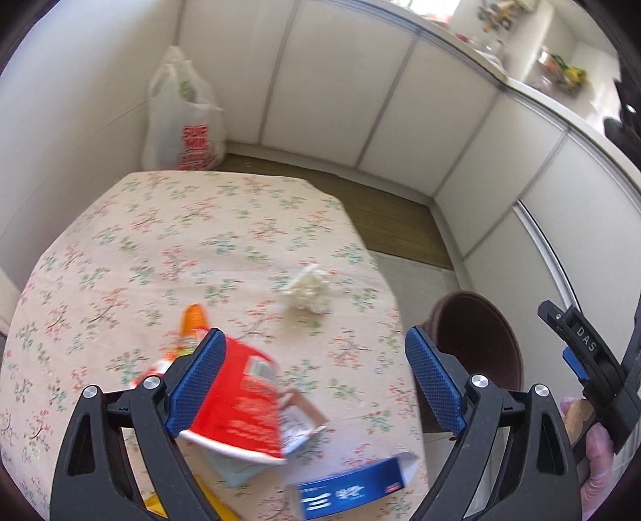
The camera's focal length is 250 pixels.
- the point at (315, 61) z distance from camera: 60 cm.
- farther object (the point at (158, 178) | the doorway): Not found.
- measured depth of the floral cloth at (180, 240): 32 cm.
